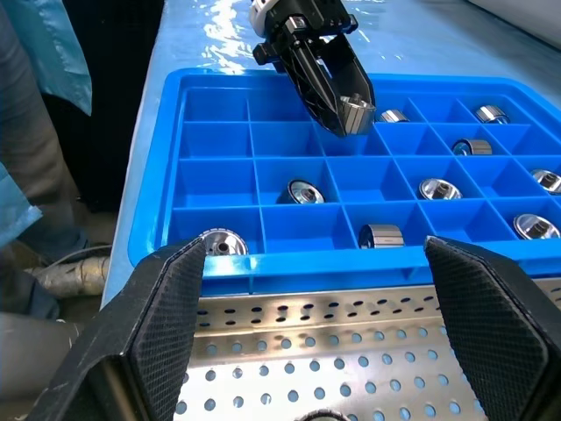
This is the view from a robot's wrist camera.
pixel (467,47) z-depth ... 60.4 cm
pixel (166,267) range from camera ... 7.6 cm
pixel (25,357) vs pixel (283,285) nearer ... Pixel (283,285)
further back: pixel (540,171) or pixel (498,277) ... Pixel (540,171)
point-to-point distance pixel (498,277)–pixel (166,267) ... 7.1 cm
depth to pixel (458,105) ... 36.1 cm
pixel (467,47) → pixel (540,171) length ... 40.8 cm
